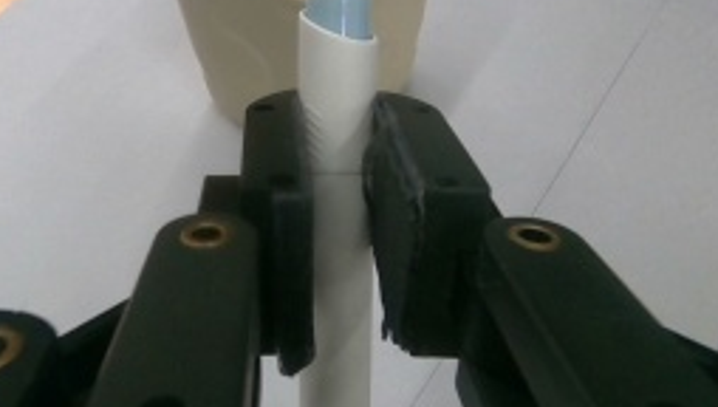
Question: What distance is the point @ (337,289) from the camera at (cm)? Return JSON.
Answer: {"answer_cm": 10.6}

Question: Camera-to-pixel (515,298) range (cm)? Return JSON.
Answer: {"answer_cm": 7.2}

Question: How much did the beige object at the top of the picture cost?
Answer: I can't tell its price from the photo.

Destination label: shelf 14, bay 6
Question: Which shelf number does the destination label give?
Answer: The label says shelf 14.

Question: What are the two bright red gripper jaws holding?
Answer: The jaws are black, not red; they're around a white tube-like object.

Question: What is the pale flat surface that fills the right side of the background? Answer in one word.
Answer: Floor

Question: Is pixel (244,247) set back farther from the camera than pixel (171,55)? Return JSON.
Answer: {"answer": false}

